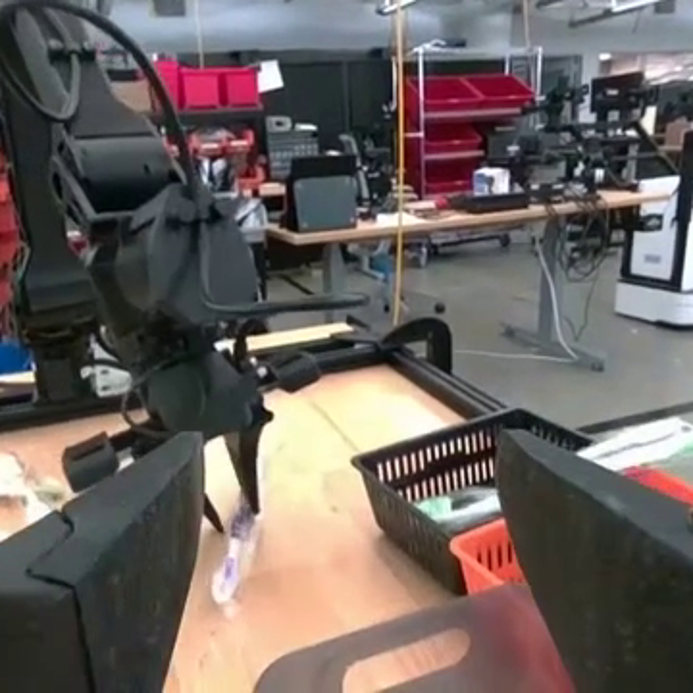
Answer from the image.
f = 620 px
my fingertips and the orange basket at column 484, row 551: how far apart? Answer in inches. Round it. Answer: 10 inches
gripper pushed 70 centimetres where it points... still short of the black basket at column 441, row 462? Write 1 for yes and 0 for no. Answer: 0
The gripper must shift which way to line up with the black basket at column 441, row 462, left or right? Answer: right
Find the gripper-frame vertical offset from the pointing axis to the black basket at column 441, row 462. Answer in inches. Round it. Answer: down by 7 inches
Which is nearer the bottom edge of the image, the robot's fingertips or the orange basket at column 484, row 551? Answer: the orange basket at column 484, row 551
